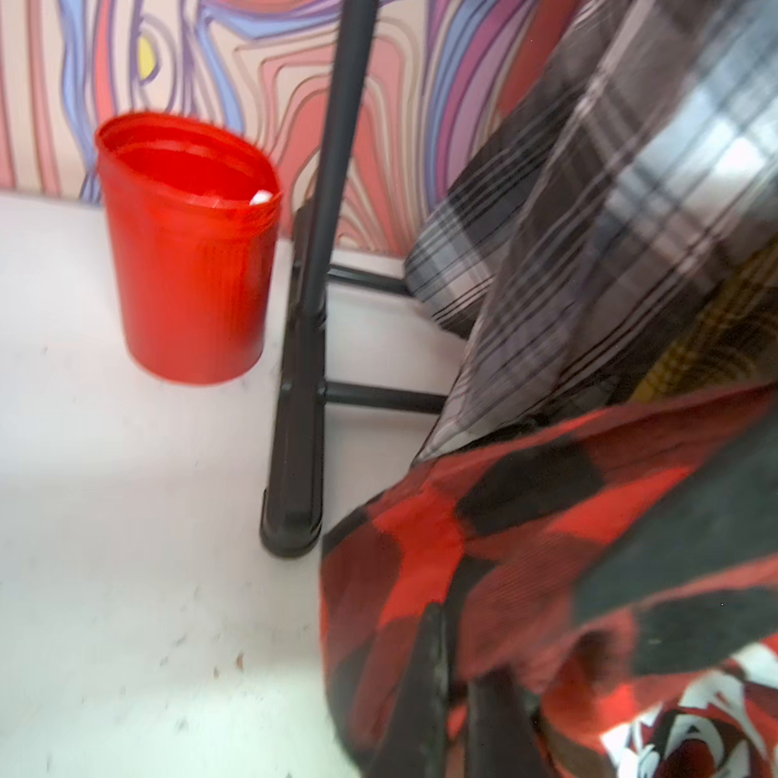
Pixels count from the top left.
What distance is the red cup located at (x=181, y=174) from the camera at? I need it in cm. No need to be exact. Approx. 33 cm
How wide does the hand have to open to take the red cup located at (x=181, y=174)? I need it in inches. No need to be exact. Approx. 4 in
